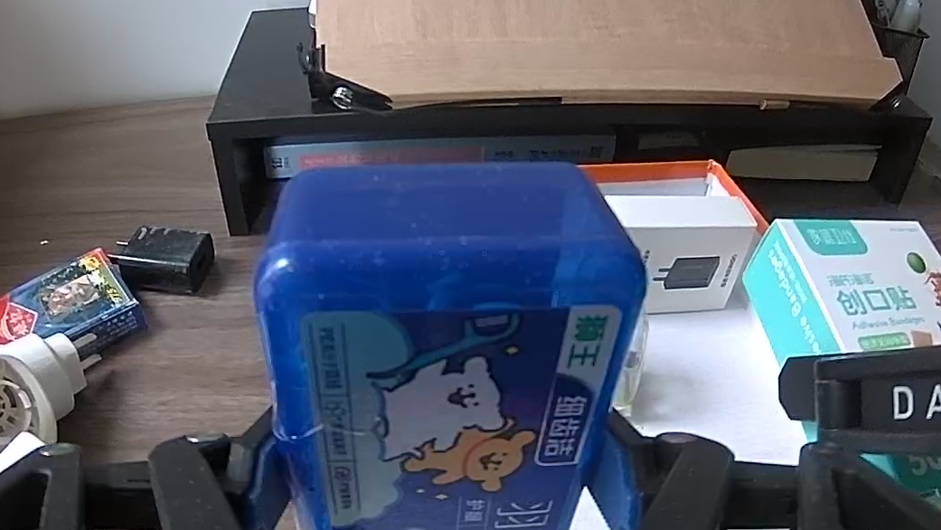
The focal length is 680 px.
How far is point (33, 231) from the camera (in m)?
0.393
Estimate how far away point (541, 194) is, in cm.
10.4
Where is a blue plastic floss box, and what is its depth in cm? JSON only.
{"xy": [446, 317], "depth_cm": 9.3}
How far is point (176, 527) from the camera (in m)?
0.075
